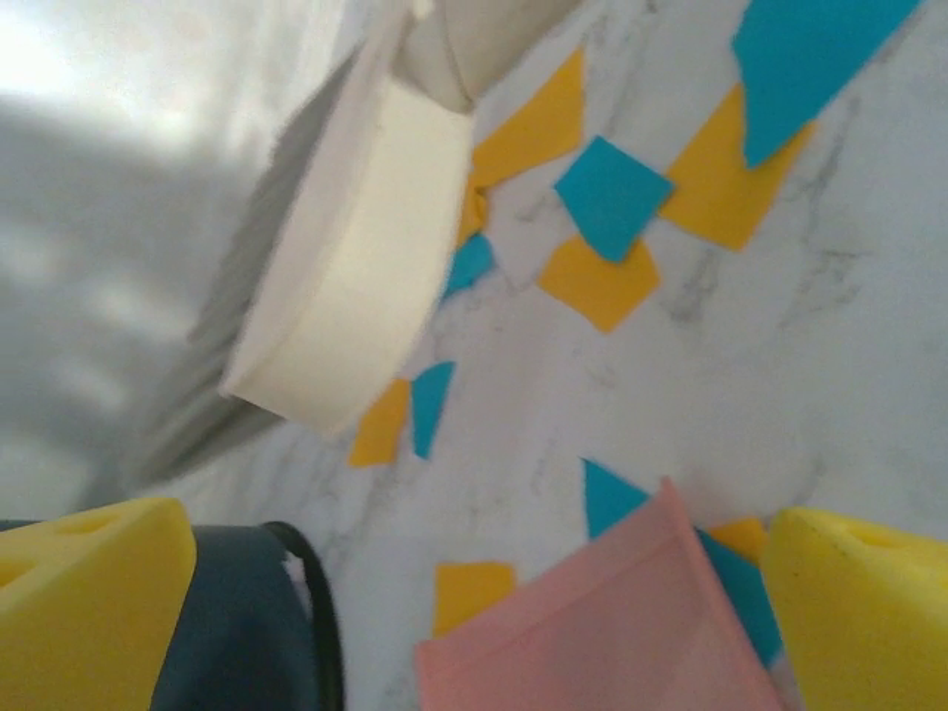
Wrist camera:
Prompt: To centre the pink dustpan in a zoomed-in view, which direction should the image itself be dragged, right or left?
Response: Left.

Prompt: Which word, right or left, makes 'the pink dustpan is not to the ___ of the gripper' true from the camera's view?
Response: Left.

